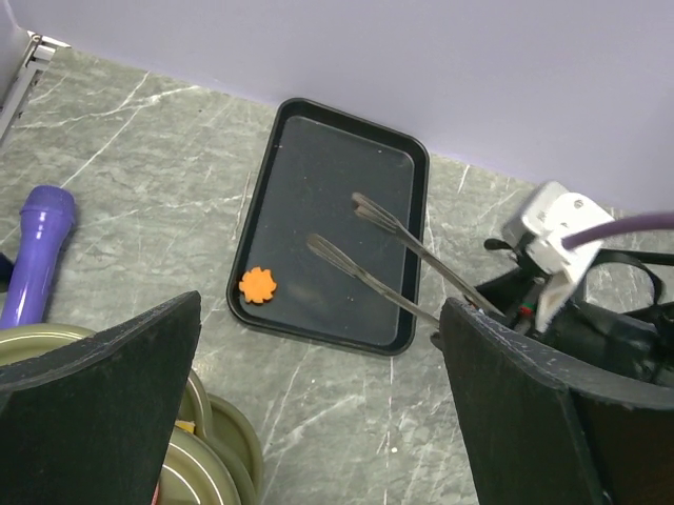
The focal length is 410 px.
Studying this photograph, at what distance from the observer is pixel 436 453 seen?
506 millimetres

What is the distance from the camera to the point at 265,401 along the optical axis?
46.9cm

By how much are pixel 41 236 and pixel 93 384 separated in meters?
0.427

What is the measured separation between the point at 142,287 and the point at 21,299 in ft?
0.369

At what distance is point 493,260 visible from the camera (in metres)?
0.638

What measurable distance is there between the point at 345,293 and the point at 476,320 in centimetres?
43.0

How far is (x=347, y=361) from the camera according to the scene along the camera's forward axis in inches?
20.21

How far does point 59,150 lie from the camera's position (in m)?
0.496

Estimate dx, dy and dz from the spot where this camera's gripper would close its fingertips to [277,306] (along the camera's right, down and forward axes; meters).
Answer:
(-0.066, 0.046, 0.361)

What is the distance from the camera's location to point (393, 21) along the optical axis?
1.602 ft

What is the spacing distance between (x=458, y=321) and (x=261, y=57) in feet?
1.732

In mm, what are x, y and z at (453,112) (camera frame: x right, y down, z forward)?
(173, -211, 605)

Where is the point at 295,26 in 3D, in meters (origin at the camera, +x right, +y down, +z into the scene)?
(-0.050, -0.282, 0.506)

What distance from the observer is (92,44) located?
21.76 inches

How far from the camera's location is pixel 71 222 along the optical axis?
0.452m

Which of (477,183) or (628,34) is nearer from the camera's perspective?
(628,34)

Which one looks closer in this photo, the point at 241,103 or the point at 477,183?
the point at 241,103

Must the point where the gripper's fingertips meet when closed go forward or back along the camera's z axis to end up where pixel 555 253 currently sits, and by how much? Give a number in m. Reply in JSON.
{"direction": "forward", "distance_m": 0.070}

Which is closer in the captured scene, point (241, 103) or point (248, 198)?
point (248, 198)

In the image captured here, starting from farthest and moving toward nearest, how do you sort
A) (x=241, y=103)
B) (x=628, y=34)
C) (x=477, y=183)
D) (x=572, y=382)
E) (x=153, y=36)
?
1. (x=477, y=183)
2. (x=241, y=103)
3. (x=153, y=36)
4. (x=628, y=34)
5. (x=572, y=382)

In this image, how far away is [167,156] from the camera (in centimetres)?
53.6

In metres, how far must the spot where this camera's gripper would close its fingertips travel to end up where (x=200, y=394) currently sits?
0.213

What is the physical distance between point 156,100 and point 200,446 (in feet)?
1.648

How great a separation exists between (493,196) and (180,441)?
62.1 centimetres

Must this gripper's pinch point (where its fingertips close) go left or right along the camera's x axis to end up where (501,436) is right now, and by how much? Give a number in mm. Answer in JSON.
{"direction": "right", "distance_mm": 44}

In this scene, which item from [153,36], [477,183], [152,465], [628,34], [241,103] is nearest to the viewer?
[152,465]

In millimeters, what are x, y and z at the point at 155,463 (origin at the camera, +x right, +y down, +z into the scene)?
(-50, 58, 114)
